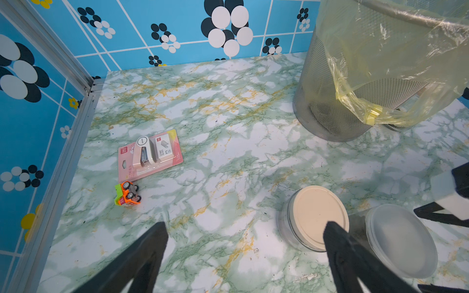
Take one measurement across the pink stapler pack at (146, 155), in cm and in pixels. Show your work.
Physical size: about 8.6 cm
Opposite edges: (140, 137), (153, 173)
Size in pixels = sqrt((153 - 140)^2 + (173 - 137)^2) = 38 px
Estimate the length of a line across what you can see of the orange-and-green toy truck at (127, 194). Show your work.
Physical size: about 4.4 cm
Opposite edges: (127, 181), (127, 204)
Size in pixels = 204 - 181 = 23 px
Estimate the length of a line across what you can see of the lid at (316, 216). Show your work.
Physical size: about 8.5 cm
Opposite edges: (296, 234), (338, 198)
Size in pixels = sqrt((338 - 296)^2 + (234 - 198)^2) = 55 px
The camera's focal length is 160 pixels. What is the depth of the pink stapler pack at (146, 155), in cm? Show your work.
Distance from the camera = focal length * physical size / size in pixels = 160 * 8.6 / 38 = 36.2 cm
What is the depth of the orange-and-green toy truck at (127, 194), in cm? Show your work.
Distance from the camera = focal length * physical size / size in pixels = 160 * 4.4 / 23 = 30.6 cm
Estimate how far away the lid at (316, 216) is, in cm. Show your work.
Distance from the camera = focal length * physical size / size in pixels = 160 * 8.5 / 55 = 24.7 cm
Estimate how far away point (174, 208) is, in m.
0.337
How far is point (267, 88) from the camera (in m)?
0.529
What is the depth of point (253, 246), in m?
0.309
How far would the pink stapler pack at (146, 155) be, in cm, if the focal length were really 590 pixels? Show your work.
Distance from the camera = focal length * physical size / size in pixels = 590 * 8.6 / 38 = 133.5 cm
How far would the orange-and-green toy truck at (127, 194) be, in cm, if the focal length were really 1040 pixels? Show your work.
Distance from the camera = focal length * physical size / size in pixels = 1040 * 4.4 / 23 = 199.0 cm
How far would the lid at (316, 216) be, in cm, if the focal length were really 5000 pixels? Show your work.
Distance from the camera = focal length * physical size / size in pixels = 5000 * 8.5 / 55 = 772.7 cm
